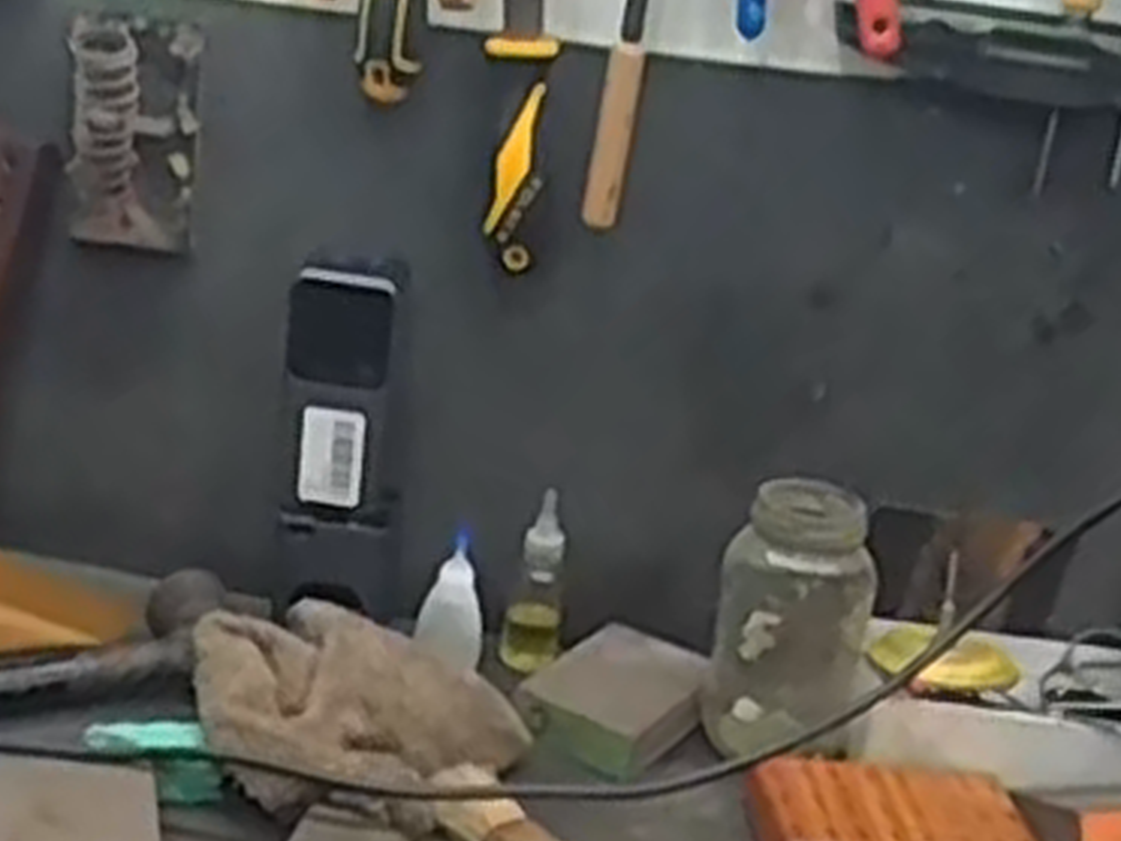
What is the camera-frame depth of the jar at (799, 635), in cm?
84.1
